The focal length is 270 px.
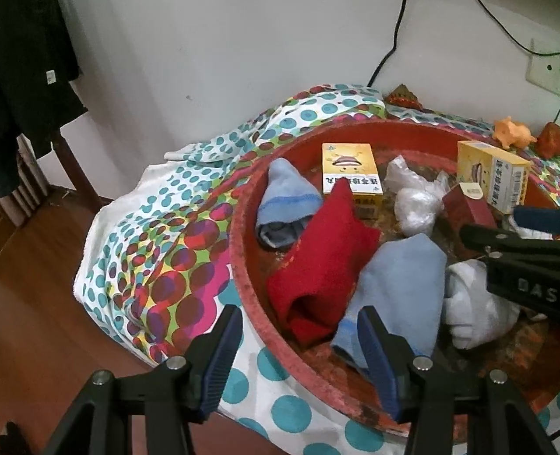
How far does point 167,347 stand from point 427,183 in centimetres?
25.1

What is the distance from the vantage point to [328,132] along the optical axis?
285 mm

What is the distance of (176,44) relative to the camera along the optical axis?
0.49 m

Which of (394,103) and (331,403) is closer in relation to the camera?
(331,403)

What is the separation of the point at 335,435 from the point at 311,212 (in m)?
0.15

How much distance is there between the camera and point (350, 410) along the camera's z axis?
0.322 ft

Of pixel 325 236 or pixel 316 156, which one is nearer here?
pixel 325 236

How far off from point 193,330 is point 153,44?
0.68 m

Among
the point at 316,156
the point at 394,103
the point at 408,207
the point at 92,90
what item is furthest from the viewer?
the point at 92,90

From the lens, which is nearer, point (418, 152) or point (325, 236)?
point (325, 236)

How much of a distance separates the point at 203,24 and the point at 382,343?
0.63 m

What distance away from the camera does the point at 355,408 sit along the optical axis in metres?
0.10

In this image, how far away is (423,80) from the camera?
37.2 cm

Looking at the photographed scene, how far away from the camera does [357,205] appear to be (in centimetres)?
21.9

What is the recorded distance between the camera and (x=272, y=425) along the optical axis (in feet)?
0.42

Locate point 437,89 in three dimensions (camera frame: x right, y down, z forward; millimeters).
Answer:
(273, -250, 371)

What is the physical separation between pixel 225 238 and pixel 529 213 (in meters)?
0.26

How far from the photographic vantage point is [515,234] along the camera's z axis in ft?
0.36

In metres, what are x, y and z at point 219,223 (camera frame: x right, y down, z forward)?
(-0.057, -0.004, 0.245)

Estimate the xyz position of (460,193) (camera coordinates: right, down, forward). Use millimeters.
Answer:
(138, -28, 172)

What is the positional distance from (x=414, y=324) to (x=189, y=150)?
66.2cm

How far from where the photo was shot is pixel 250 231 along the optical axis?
0.663 feet

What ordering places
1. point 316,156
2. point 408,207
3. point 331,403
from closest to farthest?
point 331,403
point 408,207
point 316,156
